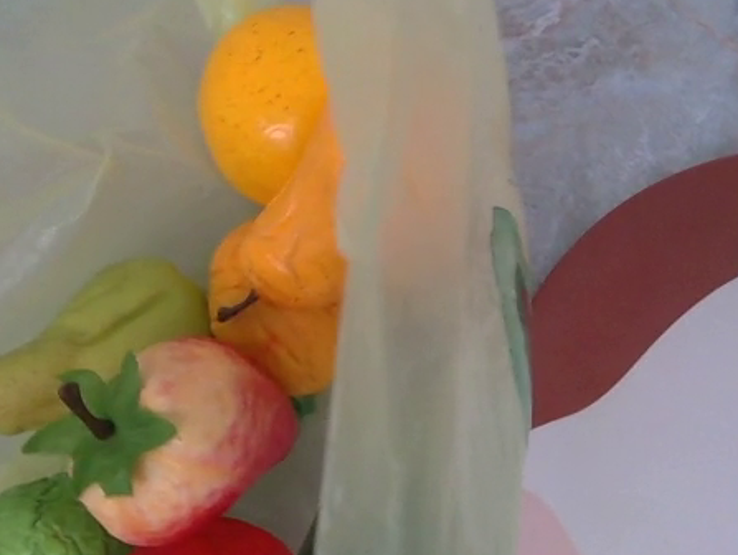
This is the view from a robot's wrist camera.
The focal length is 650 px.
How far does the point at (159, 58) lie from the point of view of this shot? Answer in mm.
approx. 292 mm
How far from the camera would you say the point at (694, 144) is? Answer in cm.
approx. 27.0 cm
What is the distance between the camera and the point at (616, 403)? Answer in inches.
approx. 9.8 in
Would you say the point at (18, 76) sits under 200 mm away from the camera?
no
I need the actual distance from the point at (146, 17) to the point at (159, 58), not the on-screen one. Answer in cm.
approx. 2.3 cm
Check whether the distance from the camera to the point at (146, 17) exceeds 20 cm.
yes
